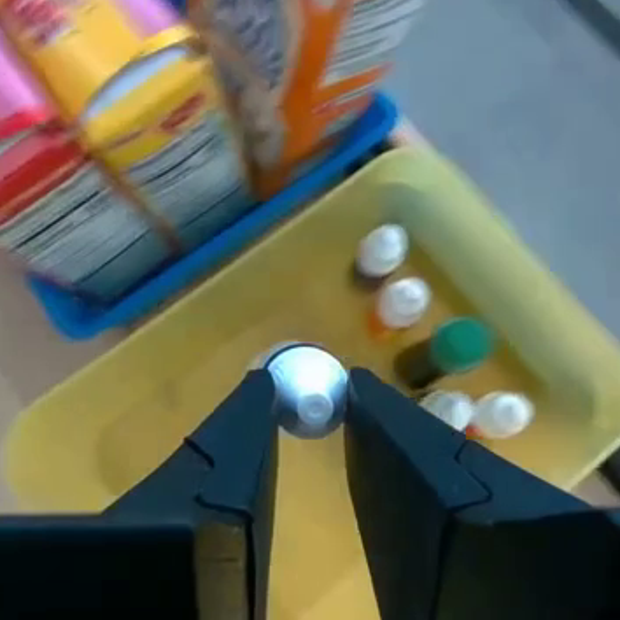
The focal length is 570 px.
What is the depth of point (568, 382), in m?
0.212
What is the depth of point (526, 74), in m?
1.289
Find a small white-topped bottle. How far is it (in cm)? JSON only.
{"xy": [305, 387], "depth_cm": 10.1}
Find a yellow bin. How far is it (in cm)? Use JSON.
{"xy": [550, 368], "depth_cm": 21.9}
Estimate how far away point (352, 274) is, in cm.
25.6
